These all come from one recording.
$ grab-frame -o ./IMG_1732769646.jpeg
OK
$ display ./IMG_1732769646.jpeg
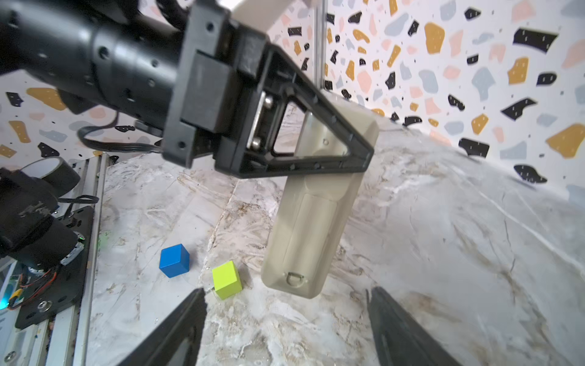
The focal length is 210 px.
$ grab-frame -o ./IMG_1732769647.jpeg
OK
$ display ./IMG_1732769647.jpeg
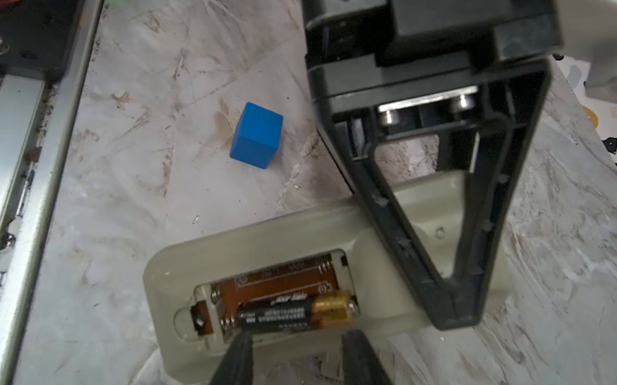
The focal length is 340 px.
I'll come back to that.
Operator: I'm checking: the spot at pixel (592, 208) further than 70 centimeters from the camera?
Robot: no
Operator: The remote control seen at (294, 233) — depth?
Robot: Somewhere near 12.5 centimeters.
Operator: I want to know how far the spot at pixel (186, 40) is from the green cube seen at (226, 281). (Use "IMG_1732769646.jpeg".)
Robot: Best guess: 26.0 centimeters.
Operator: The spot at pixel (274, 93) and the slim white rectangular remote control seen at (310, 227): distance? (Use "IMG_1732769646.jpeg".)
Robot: Roughly 8.1 centimeters in a straight line.
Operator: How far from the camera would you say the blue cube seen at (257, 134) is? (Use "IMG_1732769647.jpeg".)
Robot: 24.0 centimeters, roughly.
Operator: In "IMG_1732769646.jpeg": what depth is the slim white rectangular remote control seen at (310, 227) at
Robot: 13.8 centimeters.
